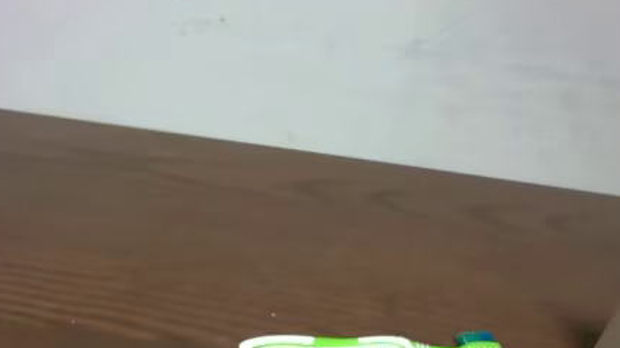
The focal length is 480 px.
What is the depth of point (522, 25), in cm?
52.0
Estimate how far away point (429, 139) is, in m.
0.596
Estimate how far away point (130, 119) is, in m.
0.597
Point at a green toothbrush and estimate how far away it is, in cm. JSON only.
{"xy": [475, 344], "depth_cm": 35.0}
